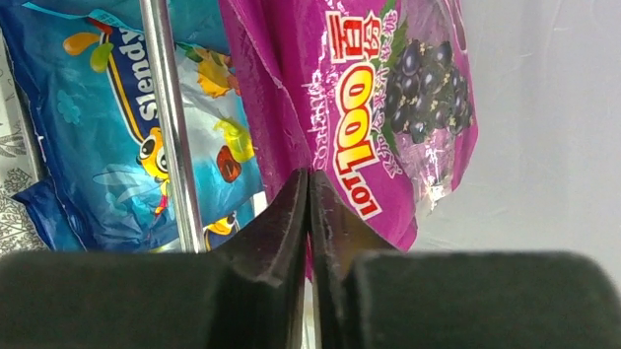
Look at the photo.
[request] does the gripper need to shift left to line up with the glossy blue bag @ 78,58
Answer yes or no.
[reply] Yes
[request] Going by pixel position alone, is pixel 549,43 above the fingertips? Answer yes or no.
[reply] Yes
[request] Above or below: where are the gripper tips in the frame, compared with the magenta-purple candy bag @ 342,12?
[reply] Below
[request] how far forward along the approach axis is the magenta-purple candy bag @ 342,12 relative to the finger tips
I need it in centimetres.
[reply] Roughly 4.5 centimetres
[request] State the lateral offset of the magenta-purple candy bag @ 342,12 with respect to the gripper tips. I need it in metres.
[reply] Right 0.012 metres
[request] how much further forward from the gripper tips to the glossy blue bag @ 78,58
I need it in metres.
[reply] Roughly 0.114 metres
